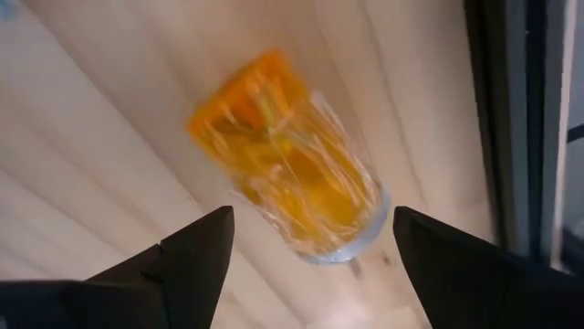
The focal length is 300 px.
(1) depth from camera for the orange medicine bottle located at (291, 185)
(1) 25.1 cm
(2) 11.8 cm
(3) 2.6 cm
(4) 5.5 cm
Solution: (2) 11.8 cm
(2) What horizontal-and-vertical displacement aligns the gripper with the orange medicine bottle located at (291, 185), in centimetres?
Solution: left: 0.9 cm, then up: 0.7 cm
